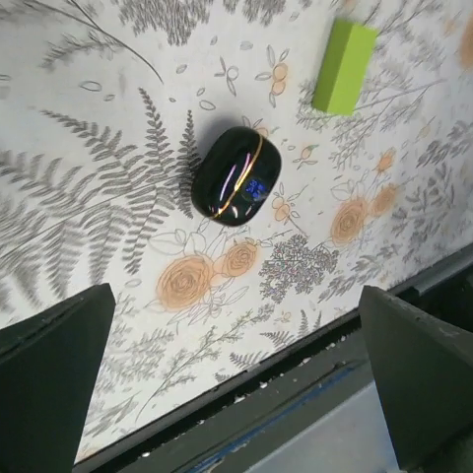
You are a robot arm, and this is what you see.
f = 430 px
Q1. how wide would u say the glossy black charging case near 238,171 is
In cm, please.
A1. My estimate is 4.0 cm.

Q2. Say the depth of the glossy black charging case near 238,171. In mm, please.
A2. It's roughly 216 mm from the lens.

